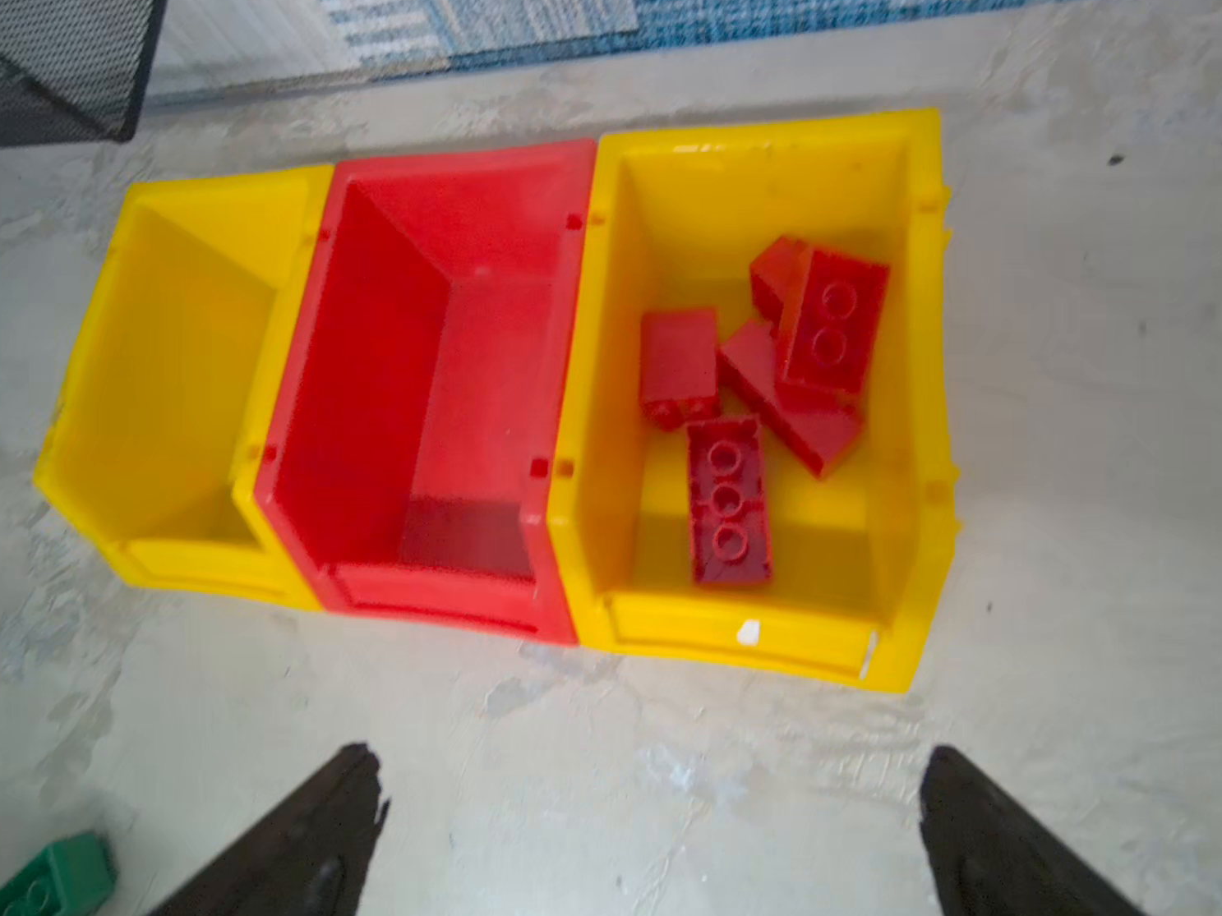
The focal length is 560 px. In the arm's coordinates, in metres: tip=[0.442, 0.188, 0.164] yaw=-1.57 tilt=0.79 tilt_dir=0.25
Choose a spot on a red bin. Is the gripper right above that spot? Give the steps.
Red bin: pixel (426, 598)
Spot straight below the gripper: (729, 709)
Gap right in the picture ≈ -0.119 m
Gap up in the picture ≈ 0.042 m
Picture right, in the arm's axes = (cos(yaw), sin(yaw)) = (cos(-1.57), sin(-1.57)) = (0.001, -1.000)
Picture up, in the arm's axes = (-sin(yaw), cos(yaw)) = (1.000, 0.001)
Move = gap right × picture right + gap up × picture up = -0.119 × (0.001, -1.000) + 0.042 × (1.000, 0.001) = (0.042, 0.119) m
Target = tip + move = (0.442, 0.188) + (0.042, 0.119) = (0.484, 0.307) m
Distance to move = √(0.042² + 0.119²) = 0.126 m
Lined up (within 0.02 m)? 0.126 ≥ 0.02, so no
